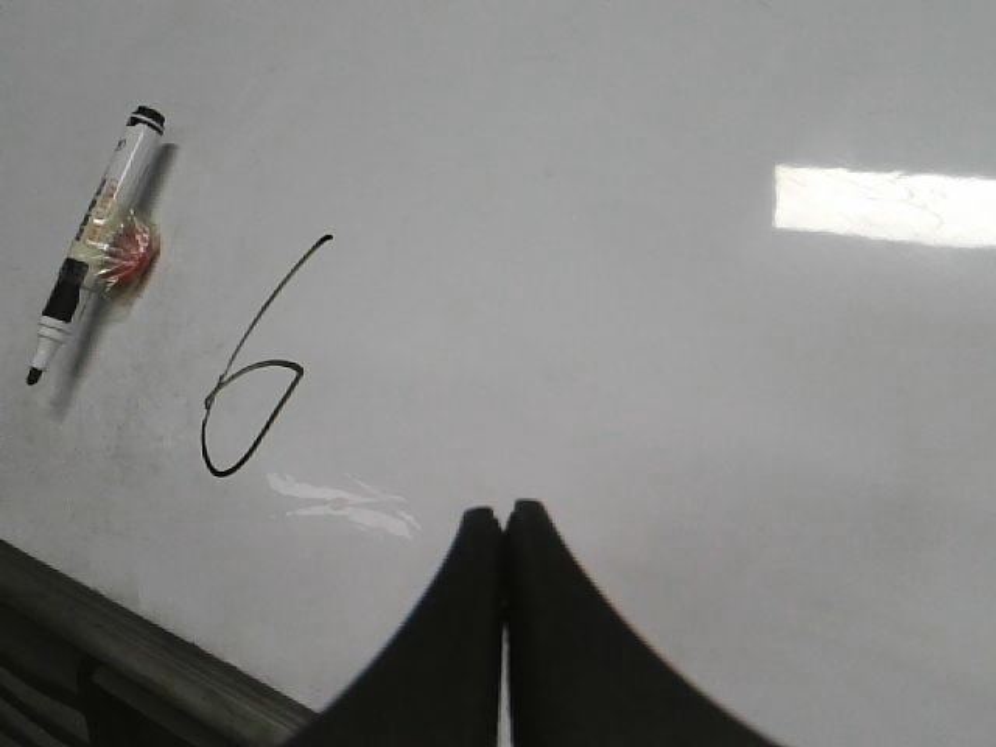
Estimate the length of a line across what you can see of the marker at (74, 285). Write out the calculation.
Real span ≈ 14.0 cm
Edge pixels: (31, 383), (154, 111)
Apparent span = sqrt((154 - 31)^2 + (383 - 111)^2) = 299 px
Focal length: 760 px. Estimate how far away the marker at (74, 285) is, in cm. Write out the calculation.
Depth = focal length * real span / apparent span = 760 * 14.0 / 299 = 35.6 cm
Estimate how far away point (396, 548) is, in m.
0.265
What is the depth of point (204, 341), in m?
0.338
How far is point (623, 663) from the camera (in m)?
0.073
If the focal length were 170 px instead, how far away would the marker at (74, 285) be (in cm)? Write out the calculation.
Depth = focal length * real span / apparent span = 170 * 14.0 / 299 = 8.0 cm
